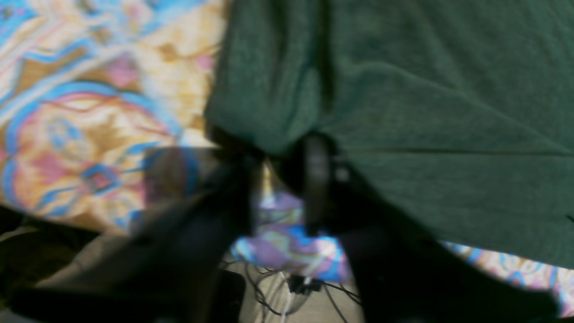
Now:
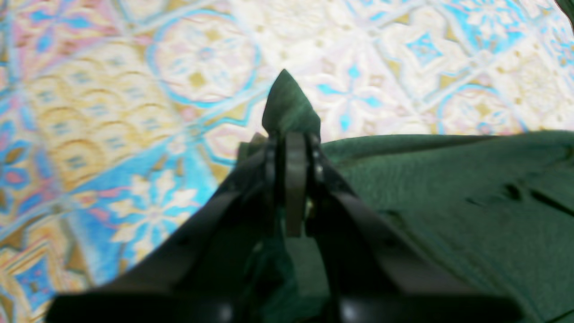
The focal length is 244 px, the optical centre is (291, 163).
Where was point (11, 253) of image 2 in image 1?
out of view
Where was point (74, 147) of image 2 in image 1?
out of view
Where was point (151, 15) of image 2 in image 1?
out of view
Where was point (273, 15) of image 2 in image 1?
out of view
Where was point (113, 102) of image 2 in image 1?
out of view
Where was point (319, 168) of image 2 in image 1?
on the gripper
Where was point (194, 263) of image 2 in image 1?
on the gripper
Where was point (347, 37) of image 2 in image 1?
out of view
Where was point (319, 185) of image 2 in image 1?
on the gripper
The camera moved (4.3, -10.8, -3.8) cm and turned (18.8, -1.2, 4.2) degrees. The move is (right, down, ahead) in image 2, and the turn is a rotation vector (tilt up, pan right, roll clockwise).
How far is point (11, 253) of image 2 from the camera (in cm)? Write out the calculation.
In image 1: out of view, so can't triangulate
Depth by eye: about 16.1 cm
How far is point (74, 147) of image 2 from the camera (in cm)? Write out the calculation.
In image 1: out of view, so can't triangulate
Depth by eye: about 17.7 cm
